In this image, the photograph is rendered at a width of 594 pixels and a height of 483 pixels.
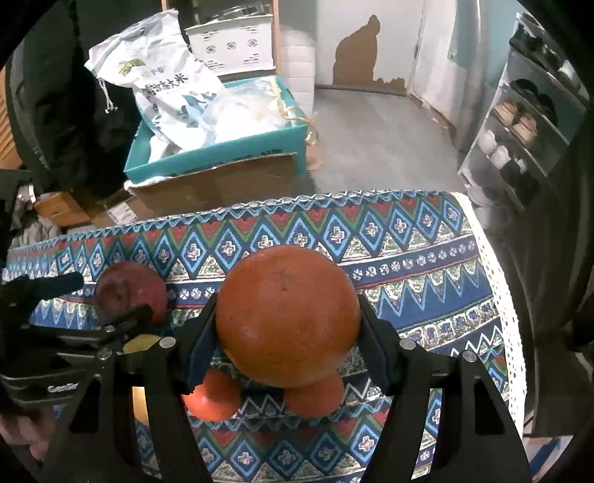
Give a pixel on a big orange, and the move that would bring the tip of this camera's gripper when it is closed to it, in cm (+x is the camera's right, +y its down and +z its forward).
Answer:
(288, 316), offset (-0.1, -1.1, -5.4)

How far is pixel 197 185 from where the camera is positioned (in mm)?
407

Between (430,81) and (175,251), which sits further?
(430,81)

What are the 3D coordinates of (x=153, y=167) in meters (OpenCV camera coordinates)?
(-0.238, -0.129, 0.342)

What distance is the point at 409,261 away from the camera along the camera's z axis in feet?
0.699

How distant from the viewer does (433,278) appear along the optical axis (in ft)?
0.657

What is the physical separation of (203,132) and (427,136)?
3.855 ft

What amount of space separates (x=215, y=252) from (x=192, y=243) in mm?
28

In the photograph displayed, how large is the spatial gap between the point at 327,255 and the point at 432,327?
131 millimetres

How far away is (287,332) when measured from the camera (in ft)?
0.243

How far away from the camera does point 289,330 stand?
74 millimetres

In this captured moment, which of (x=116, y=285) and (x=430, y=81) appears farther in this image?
(x=430, y=81)

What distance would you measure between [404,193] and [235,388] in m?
0.257

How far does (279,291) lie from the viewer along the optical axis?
0.256 ft

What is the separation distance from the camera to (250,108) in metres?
0.372

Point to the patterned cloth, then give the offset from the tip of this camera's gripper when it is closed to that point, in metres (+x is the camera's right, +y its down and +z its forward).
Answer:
(427, 259), offset (0.147, -0.016, 0.081)

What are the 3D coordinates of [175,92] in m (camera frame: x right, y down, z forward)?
(-0.222, -0.293, 0.344)

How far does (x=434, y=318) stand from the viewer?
182 mm
